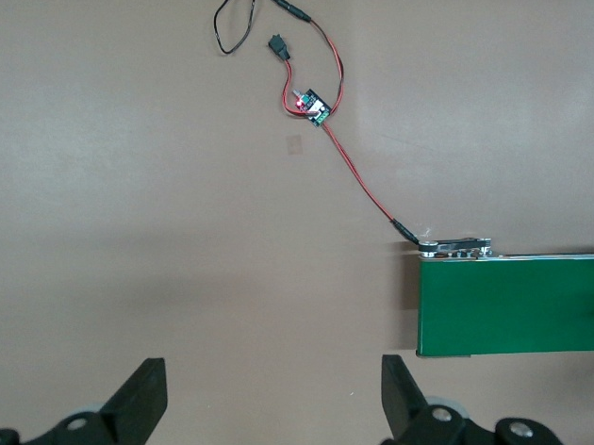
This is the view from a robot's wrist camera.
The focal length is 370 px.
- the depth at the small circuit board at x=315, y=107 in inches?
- Somewhere near 22.1 inches.
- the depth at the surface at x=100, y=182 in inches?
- Somewhere near 22.9 inches.
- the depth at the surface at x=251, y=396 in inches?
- Somewhere near 24.9 inches.
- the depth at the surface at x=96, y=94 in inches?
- Somewhere near 22.2 inches.
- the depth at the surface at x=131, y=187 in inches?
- Somewhere near 23.0 inches.
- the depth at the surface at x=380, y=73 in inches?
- Somewhere near 22.4 inches.
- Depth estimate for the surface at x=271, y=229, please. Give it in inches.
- Around 23.5 inches.
